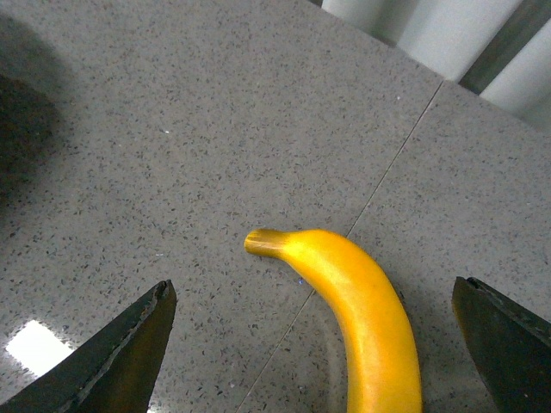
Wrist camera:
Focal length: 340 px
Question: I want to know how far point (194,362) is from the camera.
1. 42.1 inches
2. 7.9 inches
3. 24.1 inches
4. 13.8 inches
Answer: 2

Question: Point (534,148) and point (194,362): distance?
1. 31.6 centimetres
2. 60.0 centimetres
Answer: 1

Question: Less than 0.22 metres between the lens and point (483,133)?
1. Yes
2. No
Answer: 2

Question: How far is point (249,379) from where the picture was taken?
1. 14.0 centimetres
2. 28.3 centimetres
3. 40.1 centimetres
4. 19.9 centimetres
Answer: 4

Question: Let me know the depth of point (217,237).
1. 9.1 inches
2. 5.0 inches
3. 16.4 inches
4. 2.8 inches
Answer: 1

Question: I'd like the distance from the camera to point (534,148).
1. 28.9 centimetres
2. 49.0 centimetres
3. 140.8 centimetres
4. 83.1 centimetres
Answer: 1

